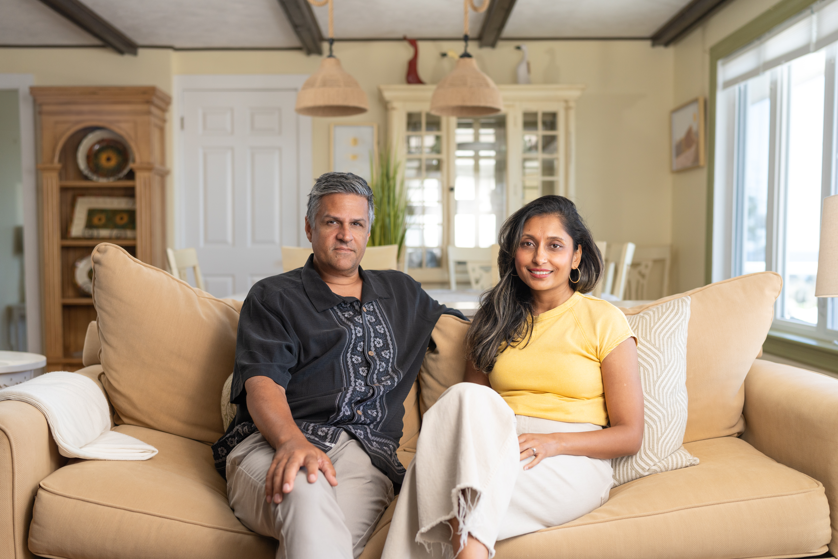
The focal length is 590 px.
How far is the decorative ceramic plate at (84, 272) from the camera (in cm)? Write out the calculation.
Opposite edges: (90, 255), (90, 294)
Physical size ≈ 30.5 cm
Apparent size = 294 - 255 = 39 px
Distance = focal length × physical size / apparent size = 590 × 30.5 / 39 = 461.4 cm
